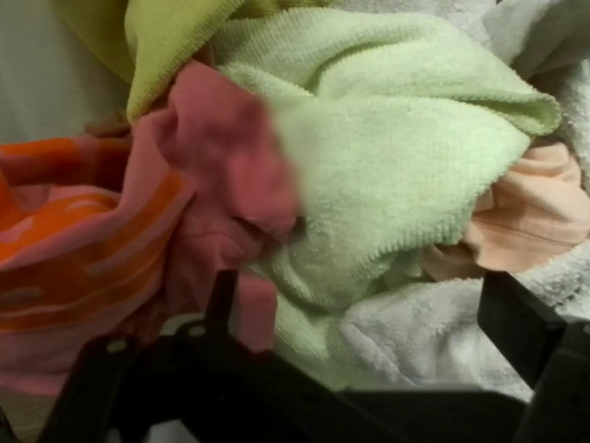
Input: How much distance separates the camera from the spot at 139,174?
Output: 158 millimetres
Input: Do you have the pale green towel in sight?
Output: yes
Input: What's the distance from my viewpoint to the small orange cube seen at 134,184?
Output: This image doesn't seem to have a small orange cube in it.
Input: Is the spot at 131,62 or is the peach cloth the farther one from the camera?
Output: the spot at 131,62
